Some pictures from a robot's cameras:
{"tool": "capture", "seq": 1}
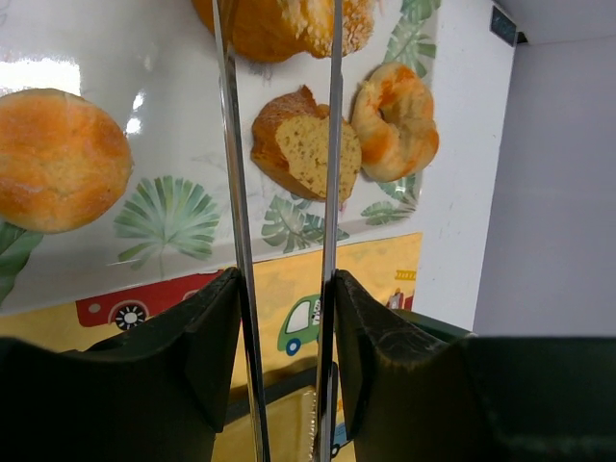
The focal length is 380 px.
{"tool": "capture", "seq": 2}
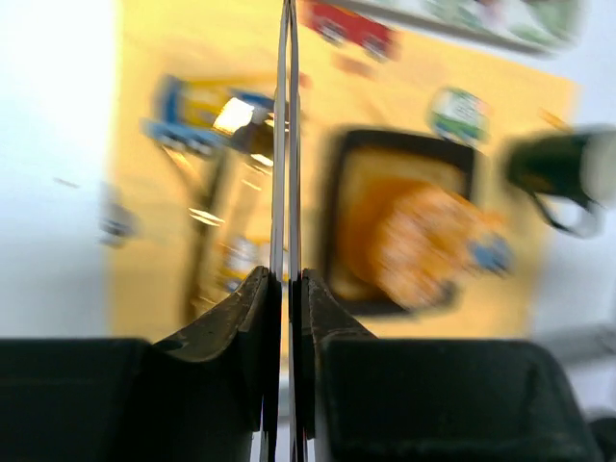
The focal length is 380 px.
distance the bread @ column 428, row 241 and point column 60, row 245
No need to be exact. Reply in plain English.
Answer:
approx 31 cm
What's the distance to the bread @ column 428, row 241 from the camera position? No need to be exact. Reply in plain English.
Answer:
34 cm or so.
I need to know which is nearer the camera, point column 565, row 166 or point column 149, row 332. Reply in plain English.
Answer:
Point column 149, row 332 is nearer the lens.
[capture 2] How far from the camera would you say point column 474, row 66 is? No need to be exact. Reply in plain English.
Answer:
Estimated at 43 cm.
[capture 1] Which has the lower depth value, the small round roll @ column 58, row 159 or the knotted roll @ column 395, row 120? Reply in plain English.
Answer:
The small round roll, it seems.
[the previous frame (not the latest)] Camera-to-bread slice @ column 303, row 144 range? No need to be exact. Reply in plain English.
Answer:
29 cm from the camera.
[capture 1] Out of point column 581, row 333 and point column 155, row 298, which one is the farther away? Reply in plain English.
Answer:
The farther one is point column 581, row 333.
